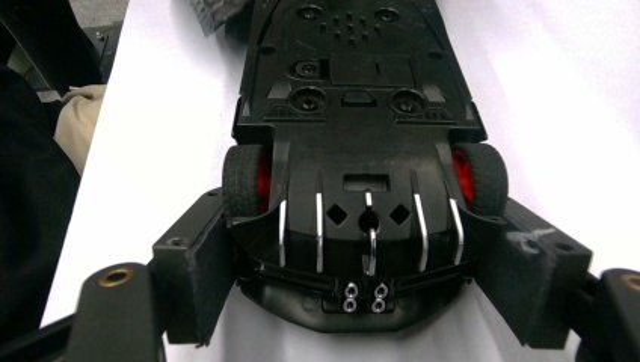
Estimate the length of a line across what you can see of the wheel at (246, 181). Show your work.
True span ≈ 1.6 cm
Endpoints: (246, 145), (246, 216)
Span in the image = 216 - 145 = 71 px
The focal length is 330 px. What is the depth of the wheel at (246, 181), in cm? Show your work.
Distance from the camera = focal length × true span / span in the image = 330 × 1.6 / 71 = 7.4 cm
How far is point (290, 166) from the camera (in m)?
0.07
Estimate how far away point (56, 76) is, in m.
0.39
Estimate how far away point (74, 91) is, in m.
0.29
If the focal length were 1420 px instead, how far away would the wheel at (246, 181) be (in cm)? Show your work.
Distance from the camera = focal length × true span / span in the image = 1420 × 1.6 / 71 = 32.0 cm
